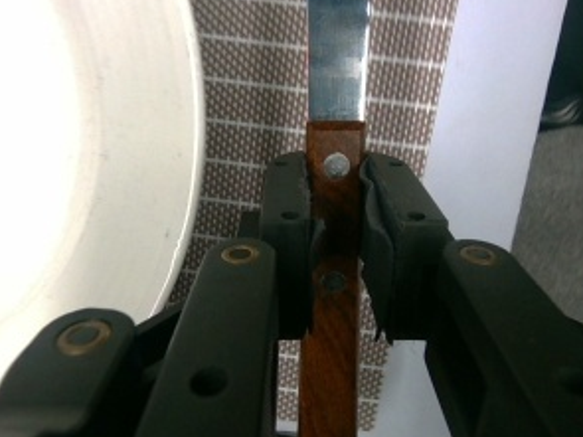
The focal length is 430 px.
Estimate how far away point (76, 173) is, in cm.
13.1
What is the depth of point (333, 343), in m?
0.10
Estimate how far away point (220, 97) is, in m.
0.14
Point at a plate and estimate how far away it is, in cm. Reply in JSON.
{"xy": [44, 82], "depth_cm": 12.8}
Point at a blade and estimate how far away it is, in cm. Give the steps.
Position in the image: (340, 91)
Opposite edges: (309, 44), (366, 44)
Size in pixels = 366 - 309 = 57 px
Actual size ~ 1.2 cm
Distance = focal length * actual size / size in pixels = 430 * 1.2 / 57 = 9.1 cm
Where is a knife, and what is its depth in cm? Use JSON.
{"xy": [323, 408], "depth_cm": 10.5}
